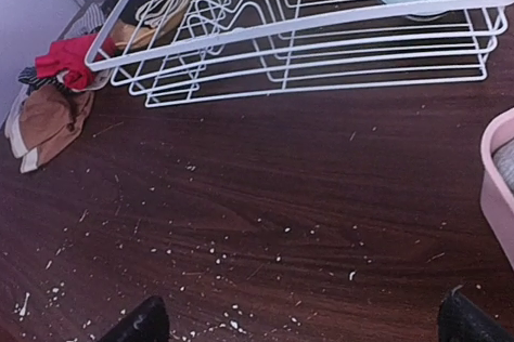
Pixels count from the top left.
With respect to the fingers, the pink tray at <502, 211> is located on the right.
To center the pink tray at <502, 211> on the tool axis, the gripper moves 12.2 centimetres to the right and 4.0 centimetres down.
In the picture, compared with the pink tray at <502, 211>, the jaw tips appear lower.
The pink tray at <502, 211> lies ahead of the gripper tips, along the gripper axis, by 9.4 centimetres.
